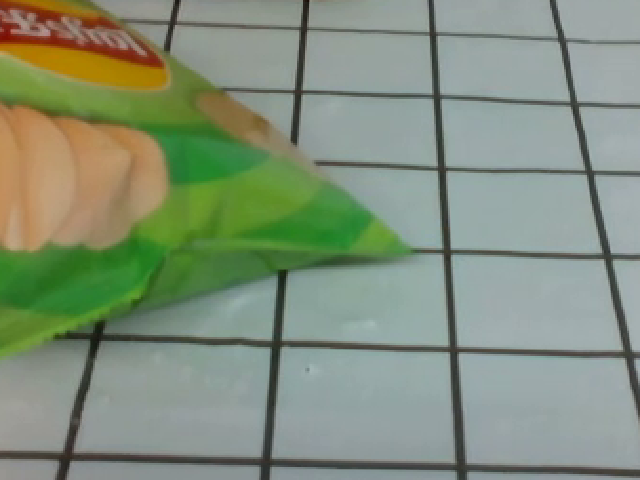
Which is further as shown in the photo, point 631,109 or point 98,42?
point 631,109

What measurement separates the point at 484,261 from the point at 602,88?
4.00 inches

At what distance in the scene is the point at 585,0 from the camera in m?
0.440

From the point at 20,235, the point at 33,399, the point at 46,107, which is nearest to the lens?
the point at 20,235

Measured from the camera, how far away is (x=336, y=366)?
0.301 m

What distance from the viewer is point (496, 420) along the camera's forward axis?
0.289 metres

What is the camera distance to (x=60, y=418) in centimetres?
28.8

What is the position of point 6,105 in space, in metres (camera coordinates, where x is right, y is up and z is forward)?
(-0.069, 0.029, 0.262)

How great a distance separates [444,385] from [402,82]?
0.135m

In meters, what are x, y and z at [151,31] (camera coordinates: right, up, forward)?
(-0.059, 0.073, 0.415)

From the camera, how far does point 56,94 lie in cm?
27.2

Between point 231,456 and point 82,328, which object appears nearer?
point 231,456

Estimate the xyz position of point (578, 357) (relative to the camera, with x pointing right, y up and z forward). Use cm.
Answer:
(6.9, -3.1, 30.5)

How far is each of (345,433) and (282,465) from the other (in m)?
0.018

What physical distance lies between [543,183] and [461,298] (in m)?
0.059

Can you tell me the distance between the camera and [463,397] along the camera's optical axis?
294 millimetres

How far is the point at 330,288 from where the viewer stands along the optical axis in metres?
0.322

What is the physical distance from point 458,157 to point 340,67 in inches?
2.38

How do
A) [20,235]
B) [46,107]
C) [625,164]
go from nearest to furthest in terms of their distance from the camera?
[20,235] → [46,107] → [625,164]

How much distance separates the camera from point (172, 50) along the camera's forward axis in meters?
0.407

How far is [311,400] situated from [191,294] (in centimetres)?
4.2

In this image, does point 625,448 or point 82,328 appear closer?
point 625,448

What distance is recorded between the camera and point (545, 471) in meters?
0.278
